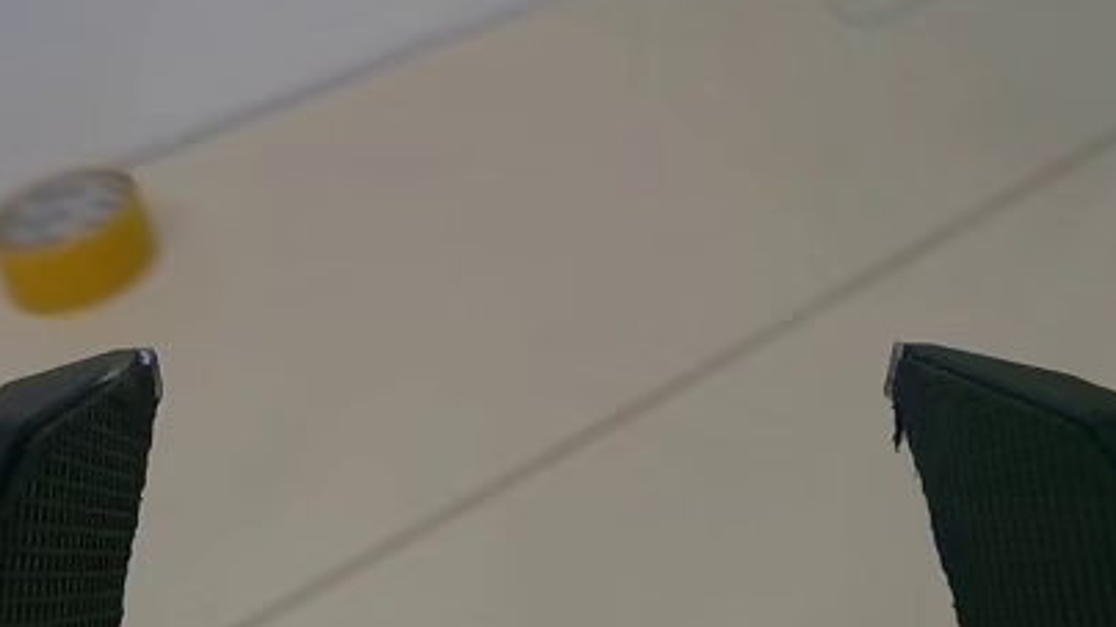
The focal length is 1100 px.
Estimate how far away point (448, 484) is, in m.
0.400
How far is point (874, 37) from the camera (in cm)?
61.8
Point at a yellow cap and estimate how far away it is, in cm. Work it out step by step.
Position in the image: (67, 241)
Opposite edges: (0, 277), (143, 205)
Span in pixels = sqrt((143 - 0)^2 + (277 - 205)^2) = 160 px
True span: about 7.7 cm
Distance = focal length * true span / span in pixels = 1100 * 7.7 / 160 = 52.9 cm
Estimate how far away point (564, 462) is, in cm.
39.8
